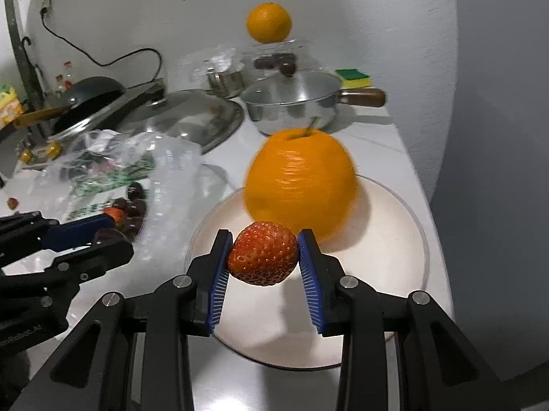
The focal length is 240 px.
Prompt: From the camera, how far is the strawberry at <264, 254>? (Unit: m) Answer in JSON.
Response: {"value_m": 0.101}

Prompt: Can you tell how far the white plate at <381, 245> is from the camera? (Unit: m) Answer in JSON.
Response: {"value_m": 0.182}

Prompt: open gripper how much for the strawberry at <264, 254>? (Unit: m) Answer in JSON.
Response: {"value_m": 0.030}

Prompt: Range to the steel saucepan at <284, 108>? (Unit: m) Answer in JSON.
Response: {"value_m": 0.327}

